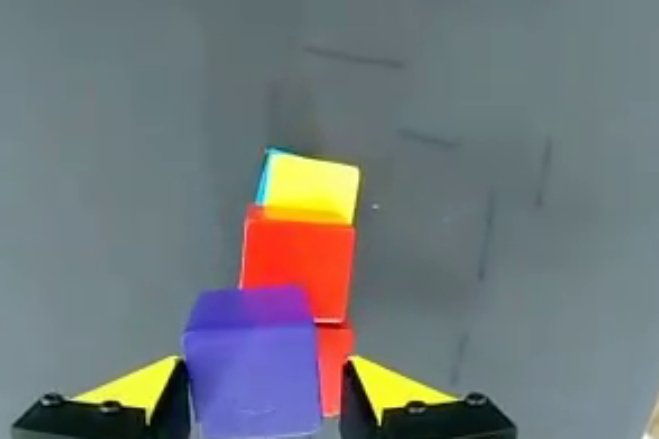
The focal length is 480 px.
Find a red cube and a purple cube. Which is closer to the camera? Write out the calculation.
Red cube: pixel (303, 251), depth ≈ 13.1 cm
Purple cube: pixel (249, 341), depth ≈ 9.6 cm
Compare the depths: 9.6 < 13.1
Closer: purple cube
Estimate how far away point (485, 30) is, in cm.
24.1
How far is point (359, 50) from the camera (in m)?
0.240
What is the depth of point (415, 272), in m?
0.253
